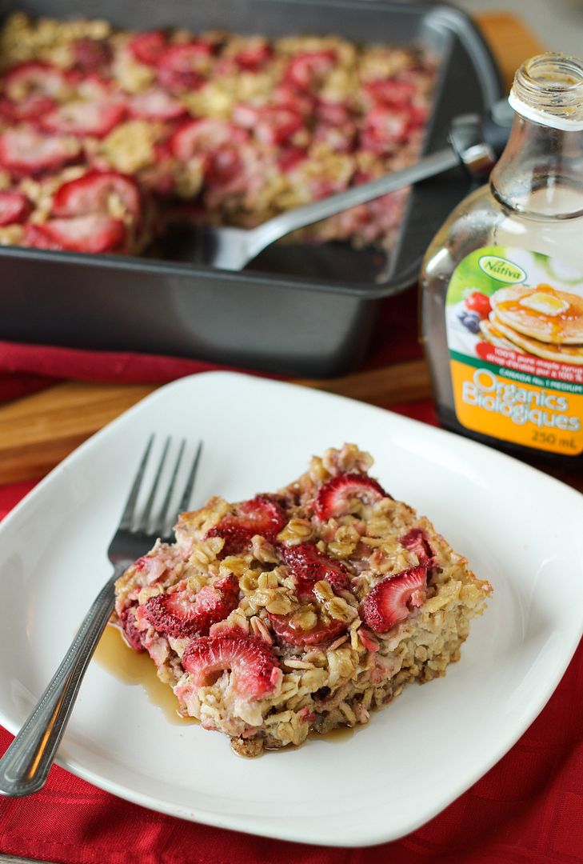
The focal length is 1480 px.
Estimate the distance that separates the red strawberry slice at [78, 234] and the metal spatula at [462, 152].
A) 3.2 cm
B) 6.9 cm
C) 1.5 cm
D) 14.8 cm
D
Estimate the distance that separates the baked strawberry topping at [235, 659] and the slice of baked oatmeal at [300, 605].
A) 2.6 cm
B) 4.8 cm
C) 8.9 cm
A
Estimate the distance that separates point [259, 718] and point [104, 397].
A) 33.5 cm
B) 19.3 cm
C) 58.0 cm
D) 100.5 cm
B
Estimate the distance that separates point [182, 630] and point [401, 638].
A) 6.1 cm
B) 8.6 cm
A
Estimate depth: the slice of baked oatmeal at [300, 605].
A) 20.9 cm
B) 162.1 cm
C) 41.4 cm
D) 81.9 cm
C
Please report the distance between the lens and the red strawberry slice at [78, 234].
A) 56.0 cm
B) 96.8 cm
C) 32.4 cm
A
